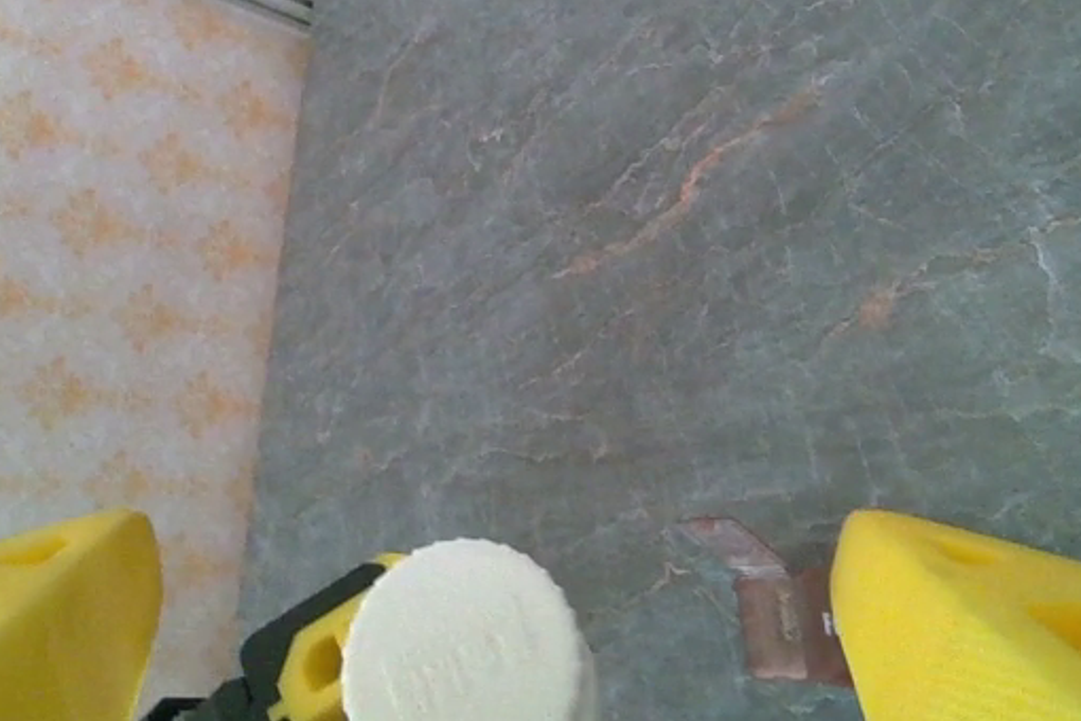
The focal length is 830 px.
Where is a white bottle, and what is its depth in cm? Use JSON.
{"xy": [469, 660], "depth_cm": 13.7}
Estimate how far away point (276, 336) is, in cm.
72.6
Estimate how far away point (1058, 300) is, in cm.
28.2
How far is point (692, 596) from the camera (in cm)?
36.8
